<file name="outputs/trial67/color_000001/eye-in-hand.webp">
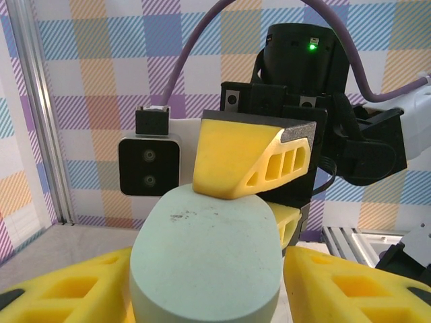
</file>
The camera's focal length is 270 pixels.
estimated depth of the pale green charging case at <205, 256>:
0.066 metres
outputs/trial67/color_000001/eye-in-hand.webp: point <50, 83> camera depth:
0.679 metres
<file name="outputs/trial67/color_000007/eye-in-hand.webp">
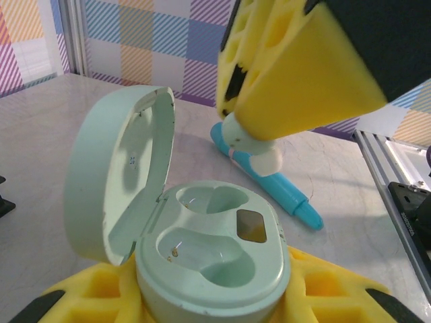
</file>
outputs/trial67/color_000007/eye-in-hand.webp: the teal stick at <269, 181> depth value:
0.375 metres
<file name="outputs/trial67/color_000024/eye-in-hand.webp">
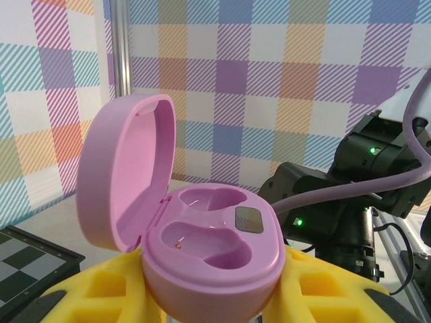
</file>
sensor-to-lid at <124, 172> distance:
0.081 metres
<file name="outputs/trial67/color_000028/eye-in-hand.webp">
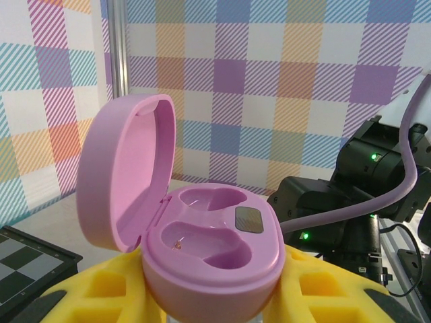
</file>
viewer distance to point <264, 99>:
0.707 metres
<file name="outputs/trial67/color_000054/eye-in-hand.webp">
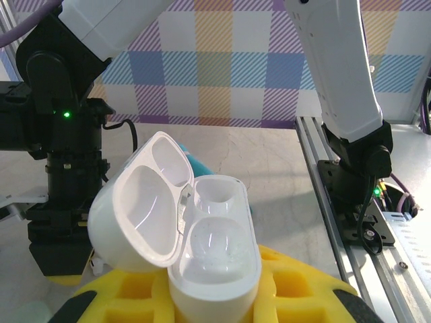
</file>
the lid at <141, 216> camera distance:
0.061 metres
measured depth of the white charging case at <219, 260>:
0.062 metres
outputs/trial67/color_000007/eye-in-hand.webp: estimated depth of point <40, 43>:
0.595 metres
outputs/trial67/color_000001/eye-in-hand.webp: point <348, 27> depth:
0.549 metres
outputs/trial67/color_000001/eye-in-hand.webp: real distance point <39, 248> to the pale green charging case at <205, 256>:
0.714 metres
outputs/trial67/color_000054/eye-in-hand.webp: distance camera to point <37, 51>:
0.219 metres
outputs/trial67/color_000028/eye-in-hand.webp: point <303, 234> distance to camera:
0.234 metres
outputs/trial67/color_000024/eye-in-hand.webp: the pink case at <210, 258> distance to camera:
0.066 metres
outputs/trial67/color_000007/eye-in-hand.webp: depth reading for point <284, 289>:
0.059 metres
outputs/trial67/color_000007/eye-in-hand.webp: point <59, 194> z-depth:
0.326 metres
